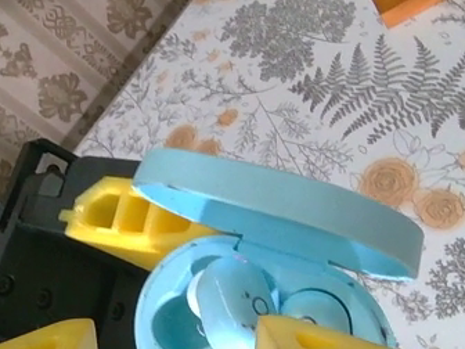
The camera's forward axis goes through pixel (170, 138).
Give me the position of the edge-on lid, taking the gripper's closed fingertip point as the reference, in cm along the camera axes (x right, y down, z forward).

(1.8, -2.3, -0.3)

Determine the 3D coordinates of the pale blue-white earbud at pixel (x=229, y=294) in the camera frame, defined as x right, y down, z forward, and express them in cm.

(1.2, 3.3, 11.4)

